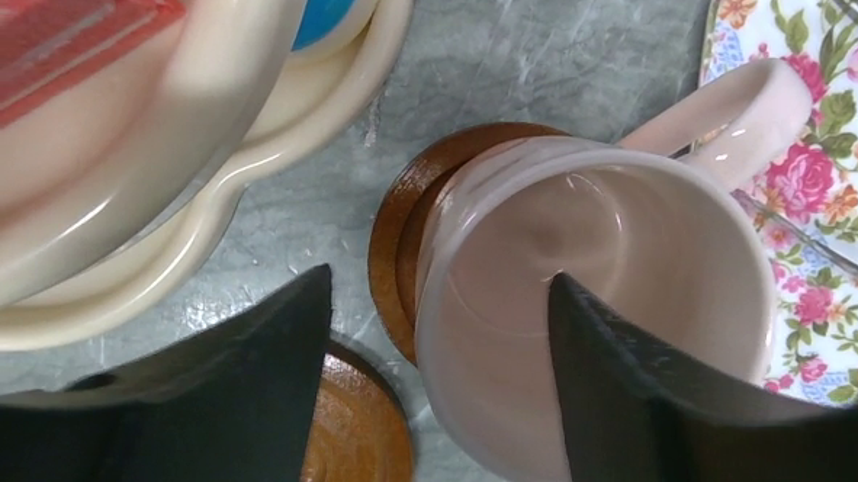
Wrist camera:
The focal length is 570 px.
In the left-right direction, the floral tray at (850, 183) is displaced from the claw by 16.9 centimeters to the right.
The fingertips would draw even with the floral tray after a forward move of 8.3 centimeters.
